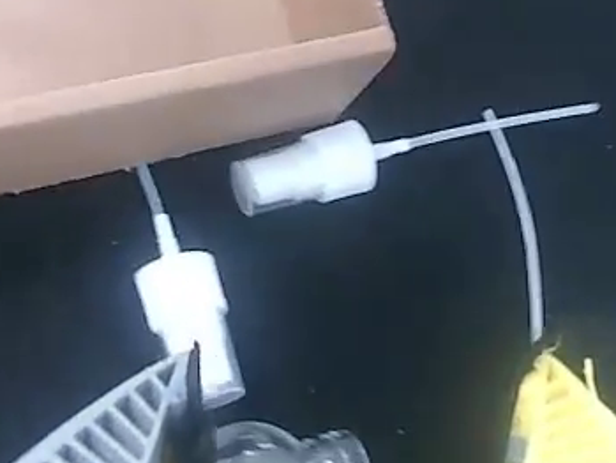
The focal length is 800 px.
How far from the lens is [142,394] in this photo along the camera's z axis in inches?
4.63

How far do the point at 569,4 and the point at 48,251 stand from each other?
0.22 m

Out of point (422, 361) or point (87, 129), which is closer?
point (87, 129)

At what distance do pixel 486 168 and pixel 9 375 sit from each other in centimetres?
17.2

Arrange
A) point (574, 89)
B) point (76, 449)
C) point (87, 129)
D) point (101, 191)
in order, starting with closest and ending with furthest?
point (76, 449)
point (87, 129)
point (101, 191)
point (574, 89)

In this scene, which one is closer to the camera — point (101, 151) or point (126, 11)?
point (101, 151)

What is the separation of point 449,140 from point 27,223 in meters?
0.14

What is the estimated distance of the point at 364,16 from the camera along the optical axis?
232 millimetres

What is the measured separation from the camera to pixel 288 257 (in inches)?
10.05

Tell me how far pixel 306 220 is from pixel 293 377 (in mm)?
51

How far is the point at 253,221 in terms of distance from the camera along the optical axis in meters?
0.26

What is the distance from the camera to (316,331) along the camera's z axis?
250 millimetres

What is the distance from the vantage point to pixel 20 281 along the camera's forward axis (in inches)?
9.07

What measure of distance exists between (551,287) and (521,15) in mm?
107

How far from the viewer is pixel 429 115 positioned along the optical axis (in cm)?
28.7

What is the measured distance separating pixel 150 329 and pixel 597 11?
21.7 centimetres

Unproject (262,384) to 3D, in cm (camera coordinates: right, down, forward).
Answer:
(-1.4, 4.6, 24.1)

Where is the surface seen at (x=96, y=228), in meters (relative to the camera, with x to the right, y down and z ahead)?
(-0.064, -0.001, 0.241)

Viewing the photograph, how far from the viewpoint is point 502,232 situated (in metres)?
0.28

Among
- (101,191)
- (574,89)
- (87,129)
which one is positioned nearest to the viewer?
(87,129)

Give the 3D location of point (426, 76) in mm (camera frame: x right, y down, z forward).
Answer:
(42, -55, 292)

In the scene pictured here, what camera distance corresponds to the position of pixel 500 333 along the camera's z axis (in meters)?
0.27
